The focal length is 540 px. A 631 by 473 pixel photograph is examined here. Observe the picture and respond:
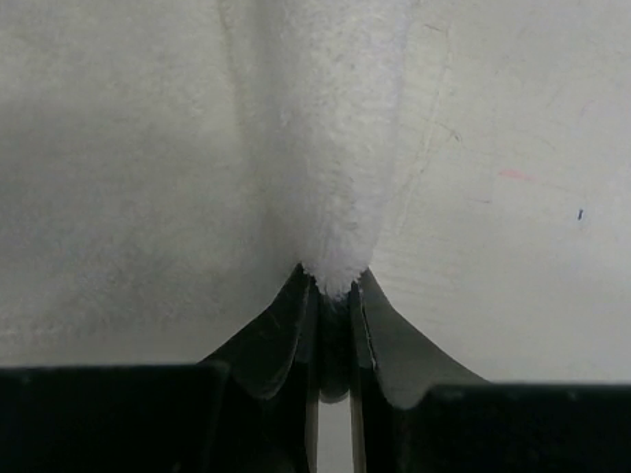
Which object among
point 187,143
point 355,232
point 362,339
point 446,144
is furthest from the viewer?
point 446,144

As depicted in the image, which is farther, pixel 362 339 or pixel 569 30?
pixel 569 30

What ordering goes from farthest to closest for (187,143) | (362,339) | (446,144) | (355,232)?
(446,144)
(187,143)
(355,232)
(362,339)

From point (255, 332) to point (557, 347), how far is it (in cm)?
15.7

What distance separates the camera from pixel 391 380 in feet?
0.237

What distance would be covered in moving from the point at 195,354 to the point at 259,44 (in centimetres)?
9.7

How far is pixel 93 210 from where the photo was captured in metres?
0.158

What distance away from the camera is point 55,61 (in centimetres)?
14.8

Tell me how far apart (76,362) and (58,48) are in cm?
9.1

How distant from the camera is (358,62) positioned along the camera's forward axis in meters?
0.134

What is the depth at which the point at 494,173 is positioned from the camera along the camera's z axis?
187 mm

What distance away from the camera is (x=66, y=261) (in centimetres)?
16.0

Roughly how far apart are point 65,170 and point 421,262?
0.116 m

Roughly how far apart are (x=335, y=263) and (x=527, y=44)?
0.363 ft

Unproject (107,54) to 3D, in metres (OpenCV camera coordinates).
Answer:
(-0.058, -0.051, 0.151)

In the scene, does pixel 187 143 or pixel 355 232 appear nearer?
pixel 355 232

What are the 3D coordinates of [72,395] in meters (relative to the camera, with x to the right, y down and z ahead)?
(-0.015, 0.010, 0.034)

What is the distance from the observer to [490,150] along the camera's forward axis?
185mm

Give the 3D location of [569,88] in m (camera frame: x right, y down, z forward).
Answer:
(0.092, -0.053, 0.188)

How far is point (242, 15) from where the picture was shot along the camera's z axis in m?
0.153

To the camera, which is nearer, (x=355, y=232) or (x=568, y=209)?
(x=355, y=232)

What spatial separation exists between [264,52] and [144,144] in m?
0.044

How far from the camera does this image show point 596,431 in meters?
0.031
